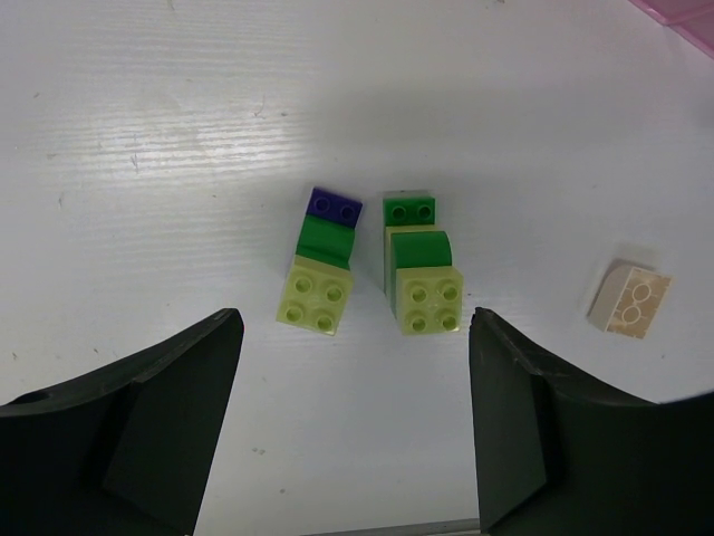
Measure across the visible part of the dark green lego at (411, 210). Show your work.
Actual span ≈ 3.1 cm
Edges: (384, 212), (435, 209)
Span in the image = √((435 − 384)² + (212 − 209)²) = 51 px
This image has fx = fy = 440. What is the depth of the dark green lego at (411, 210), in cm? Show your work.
Distance from the camera = focal length × actual span ÷ span in the image = 440 × 3.1 ÷ 51 = 26.7 cm
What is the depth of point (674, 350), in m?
0.326
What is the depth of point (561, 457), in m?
0.068
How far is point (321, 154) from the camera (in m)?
0.265
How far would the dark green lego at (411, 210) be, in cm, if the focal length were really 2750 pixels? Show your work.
Distance from the camera = focal length × actual span ÷ span in the image = 2750 × 3.1 ÷ 51 = 167.2 cm
